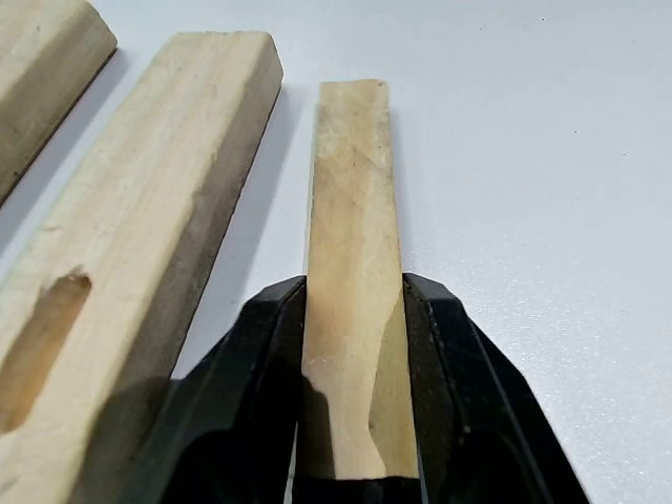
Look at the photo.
depth at the surface at x=609, y=386 = 9 cm
dist the surface at x=588, y=299 to the surface at x=210, y=361 = 12 cm
depth to the surface at x=30, y=424 = 7 cm
point-to-point distance the surface at x=400, y=314–the surface at x=93, y=22 = 22 cm
